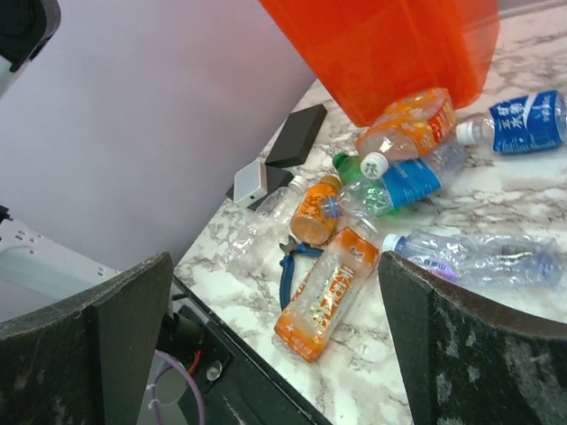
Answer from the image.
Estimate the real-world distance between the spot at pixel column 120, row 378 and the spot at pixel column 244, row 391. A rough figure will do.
431 millimetres.
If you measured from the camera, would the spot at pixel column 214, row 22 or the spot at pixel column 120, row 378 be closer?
The spot at pixel column 120, row 378.
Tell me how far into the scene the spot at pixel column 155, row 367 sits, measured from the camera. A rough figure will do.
631 millimetres.
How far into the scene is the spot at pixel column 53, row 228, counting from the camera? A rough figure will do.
697 millimetres.
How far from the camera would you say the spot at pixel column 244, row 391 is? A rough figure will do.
486 millimetres.
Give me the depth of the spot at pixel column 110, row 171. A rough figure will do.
737 millimetres.
